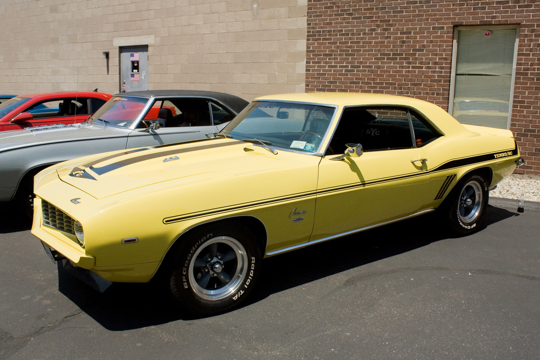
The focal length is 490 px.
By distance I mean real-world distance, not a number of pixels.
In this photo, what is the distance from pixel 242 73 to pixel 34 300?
8.74m

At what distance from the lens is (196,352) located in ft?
10.2

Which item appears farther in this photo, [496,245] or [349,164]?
[496,245]

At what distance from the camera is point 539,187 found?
305 inches

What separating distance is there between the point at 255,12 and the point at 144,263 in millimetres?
9290

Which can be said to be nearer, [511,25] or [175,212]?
[175,212]

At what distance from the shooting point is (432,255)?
4858 millimetres

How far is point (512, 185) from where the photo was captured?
7.90 meters

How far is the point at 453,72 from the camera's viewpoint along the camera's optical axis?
357 inches

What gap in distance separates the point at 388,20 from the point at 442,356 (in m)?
7.75

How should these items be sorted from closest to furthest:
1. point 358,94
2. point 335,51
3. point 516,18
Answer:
point 358,94 < point 516,18 < point 335,51

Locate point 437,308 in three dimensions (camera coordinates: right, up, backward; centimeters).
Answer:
(130, -100, -374)

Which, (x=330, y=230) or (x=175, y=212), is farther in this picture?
(x=330, y=230)

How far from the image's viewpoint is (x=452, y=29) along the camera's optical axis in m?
8.89

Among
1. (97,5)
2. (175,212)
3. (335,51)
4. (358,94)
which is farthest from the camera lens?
(97,5)

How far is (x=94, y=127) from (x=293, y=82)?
541 centimetres

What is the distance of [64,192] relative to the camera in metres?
3.53

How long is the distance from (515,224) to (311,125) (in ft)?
10.9

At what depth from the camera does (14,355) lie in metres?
3.07

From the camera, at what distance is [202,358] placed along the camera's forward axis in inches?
120

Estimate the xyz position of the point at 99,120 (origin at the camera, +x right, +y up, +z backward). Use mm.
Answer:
(-2368, 823, -6766)

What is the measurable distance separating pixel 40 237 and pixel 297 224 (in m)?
1.91

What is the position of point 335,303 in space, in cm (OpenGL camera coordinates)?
(51, -97, -381)
